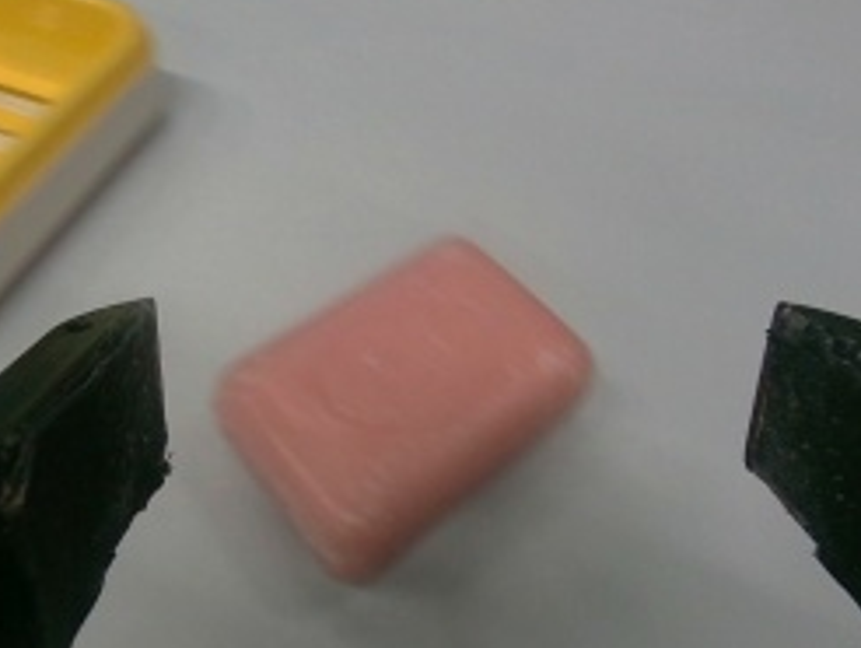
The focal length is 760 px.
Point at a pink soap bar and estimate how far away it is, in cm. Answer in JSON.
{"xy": [400, 397], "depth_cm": 16.5}
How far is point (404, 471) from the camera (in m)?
0.155
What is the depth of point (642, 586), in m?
0.172
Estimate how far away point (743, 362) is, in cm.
21.1
